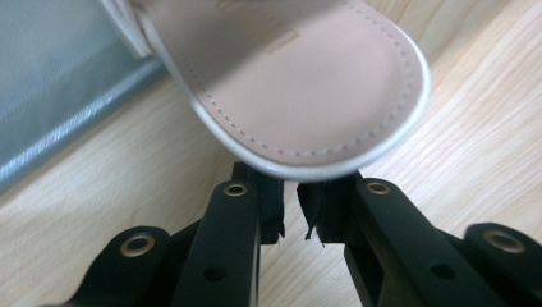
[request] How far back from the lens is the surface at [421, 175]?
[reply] 5.9 in
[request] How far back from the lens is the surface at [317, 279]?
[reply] 5.5 in
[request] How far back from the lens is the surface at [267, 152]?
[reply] 2.9 in
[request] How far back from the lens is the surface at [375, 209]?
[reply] 2.8 in
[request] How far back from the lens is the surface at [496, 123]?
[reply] 6.1 in
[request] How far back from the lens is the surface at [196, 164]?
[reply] 5.6 in
